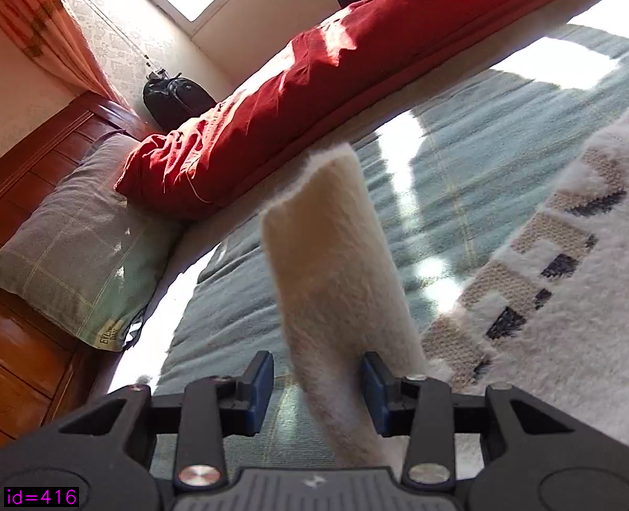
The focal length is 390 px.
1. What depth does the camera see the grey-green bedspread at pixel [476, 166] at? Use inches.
12.8 inches
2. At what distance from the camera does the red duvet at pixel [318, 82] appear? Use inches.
25.1 inches
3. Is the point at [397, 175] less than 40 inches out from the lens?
Yes
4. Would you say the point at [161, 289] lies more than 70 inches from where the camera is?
No
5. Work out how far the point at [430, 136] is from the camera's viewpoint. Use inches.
16.5 inches
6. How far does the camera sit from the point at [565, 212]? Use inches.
8.2 inches
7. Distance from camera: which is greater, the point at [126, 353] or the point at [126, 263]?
The point at [126, 263]
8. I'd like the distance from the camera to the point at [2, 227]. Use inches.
29.0 inches
